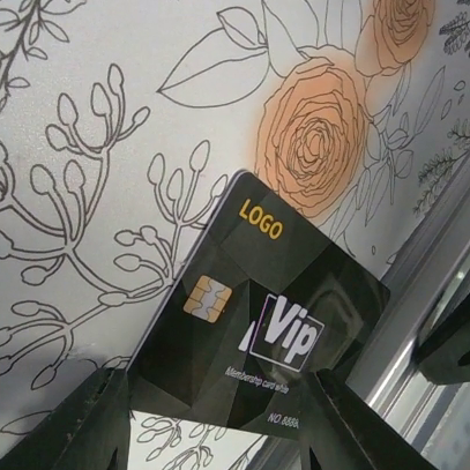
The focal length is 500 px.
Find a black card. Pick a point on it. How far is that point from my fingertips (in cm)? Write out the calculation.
Where the fingertips would meet: at (216, 396), depth ≈ 9.5 cm
Black card: at (270, 312), depth ≈ 12.1 cm
Forward = object depth − fingertip depth = 12.1 − 9.5 = 2.6 cm
Right of the fingertips ≈ 1.4 cm
Down from the fingertips ≈ -1.1 cm
Total distance = √(forward² + right² + down²) = √(2.6² + 1.4² + (-1.1)²) = 3.2 cm
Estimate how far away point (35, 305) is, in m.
0.081
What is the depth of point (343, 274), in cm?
13.8
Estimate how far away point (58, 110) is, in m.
0.074
